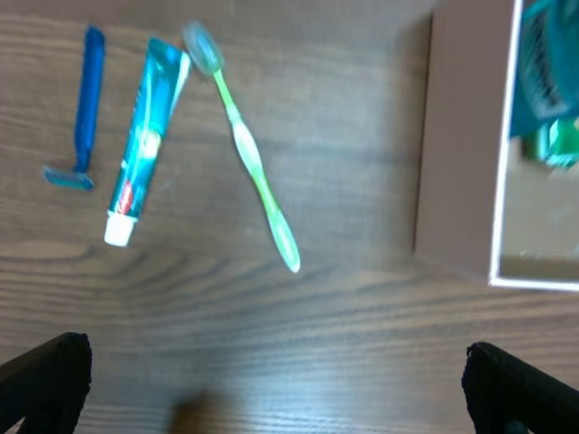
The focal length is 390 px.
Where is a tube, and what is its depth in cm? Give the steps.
Position in the image: (168, 63)
Opposite edges: (123, 245), (171, 46)
Span in the image = √((171 - 123)² + (245 - 46)²) = 205 px
True span ≈ 14.2 cm
Depth = focal length · true span / span in the image = 390 · 14.2 / 205 = 27.0 cm
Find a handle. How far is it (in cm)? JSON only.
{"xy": [96, 40], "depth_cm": 27.3}
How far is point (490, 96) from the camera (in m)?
0.210
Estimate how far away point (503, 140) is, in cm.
19.9
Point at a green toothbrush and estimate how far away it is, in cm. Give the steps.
Position in the image: (206, 53)
Opposite edges: (191, 22), (300, 263)
Span in the image = √((300 - 191)² + (263 - 22)²) = 265 px
True span ≈ 18.8 cm
Depth = focal length · true span / span in the image = 390 · 18.8 / 265 = 27.7 cm
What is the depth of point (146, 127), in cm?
26.7
